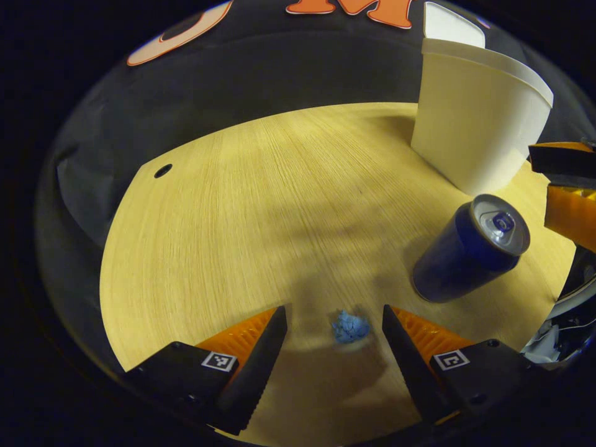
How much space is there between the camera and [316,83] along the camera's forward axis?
14.87 inches

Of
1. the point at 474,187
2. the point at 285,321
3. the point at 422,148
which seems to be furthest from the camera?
the point at 422,148

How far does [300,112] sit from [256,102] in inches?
4.49

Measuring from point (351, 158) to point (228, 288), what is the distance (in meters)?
0.25

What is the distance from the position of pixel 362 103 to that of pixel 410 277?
53.3 cm

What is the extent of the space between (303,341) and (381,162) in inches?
10.52

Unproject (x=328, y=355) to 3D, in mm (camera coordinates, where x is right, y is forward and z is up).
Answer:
(18, 120, -115)

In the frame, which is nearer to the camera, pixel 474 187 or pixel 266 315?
pixel 266 315

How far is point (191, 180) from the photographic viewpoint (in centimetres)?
29.8

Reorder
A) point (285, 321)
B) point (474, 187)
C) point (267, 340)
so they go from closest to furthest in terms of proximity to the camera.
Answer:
point (267, 340) → point (285, 321) → point (474, 187)

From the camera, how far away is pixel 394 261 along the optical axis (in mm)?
161

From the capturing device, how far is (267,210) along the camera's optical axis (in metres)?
0.23

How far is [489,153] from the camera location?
0.14m

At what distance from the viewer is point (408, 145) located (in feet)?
0.93

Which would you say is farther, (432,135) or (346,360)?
(432,135)

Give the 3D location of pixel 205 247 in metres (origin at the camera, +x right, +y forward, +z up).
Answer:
(-0.104, 0.203, -0.029)

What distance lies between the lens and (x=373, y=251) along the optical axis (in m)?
0.17

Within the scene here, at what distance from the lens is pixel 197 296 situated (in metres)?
0.17

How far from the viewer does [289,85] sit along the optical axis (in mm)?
369

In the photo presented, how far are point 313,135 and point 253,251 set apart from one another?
0.27 meters

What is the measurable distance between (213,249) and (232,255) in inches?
1.04

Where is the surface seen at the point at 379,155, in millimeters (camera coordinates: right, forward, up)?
(120, 267, 119)

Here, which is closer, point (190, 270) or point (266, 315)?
point (266, 315)
